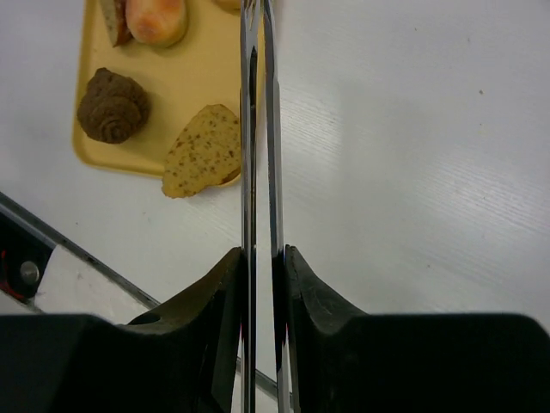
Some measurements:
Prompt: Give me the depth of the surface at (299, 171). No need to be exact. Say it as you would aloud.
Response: Thirty-one centimetres

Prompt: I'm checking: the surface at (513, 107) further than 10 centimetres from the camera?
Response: Yes

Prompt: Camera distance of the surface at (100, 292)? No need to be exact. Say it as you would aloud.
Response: Thirty-eight centimetres

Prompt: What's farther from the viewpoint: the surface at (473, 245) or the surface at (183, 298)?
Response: The surface at (473, 245)

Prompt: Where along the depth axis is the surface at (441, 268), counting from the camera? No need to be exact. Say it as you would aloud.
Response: Twenty-eight centimetres

